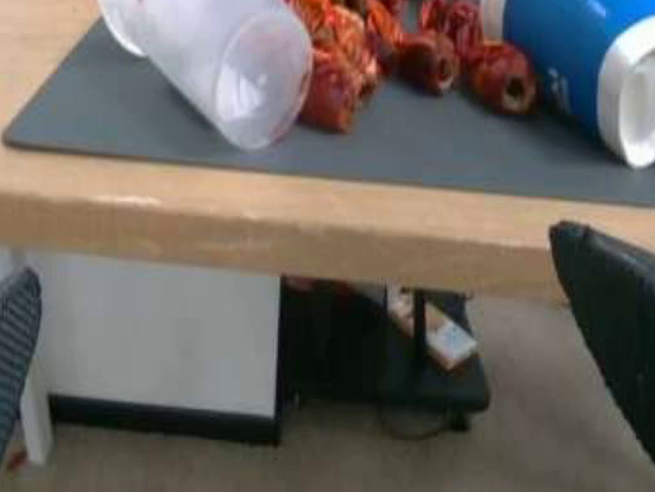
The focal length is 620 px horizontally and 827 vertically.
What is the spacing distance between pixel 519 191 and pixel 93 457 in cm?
99.2

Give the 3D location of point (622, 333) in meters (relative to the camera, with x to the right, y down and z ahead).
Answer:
(0.046, 0.010, 0.105)

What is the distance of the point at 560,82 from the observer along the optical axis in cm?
34.2

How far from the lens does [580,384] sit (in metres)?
1.431

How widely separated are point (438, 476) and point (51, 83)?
1.000 meters

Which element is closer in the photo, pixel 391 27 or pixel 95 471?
pixel 391 27

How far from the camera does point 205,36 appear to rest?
0.277m

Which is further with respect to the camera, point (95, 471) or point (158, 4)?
point (95, 471)

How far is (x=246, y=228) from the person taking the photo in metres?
0.259

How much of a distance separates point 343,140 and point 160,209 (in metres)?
0.104

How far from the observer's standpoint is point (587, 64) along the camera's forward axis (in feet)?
1.059

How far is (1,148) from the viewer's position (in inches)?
10.99

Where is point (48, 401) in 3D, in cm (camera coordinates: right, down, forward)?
(-52.1, 22.1, 110.6)

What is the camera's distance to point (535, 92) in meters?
0.355

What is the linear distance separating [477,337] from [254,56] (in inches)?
50.97

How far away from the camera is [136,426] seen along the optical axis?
114.1cm

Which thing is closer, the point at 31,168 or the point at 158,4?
the point at 31,168

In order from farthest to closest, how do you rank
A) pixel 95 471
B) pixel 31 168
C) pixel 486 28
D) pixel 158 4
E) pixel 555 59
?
pixel 95 471 > pixel 486 28 > pixel 555 59 > pixel 158 4 > pixel 31 168

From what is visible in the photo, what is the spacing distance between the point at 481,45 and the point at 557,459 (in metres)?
1.029

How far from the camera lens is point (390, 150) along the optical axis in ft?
1.031

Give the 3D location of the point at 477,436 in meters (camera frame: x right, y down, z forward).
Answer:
(0.291, 0.280, 1.271)

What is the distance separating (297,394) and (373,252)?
3.384 ft

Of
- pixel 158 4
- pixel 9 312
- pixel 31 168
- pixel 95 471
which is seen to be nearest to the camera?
pixel 9 312
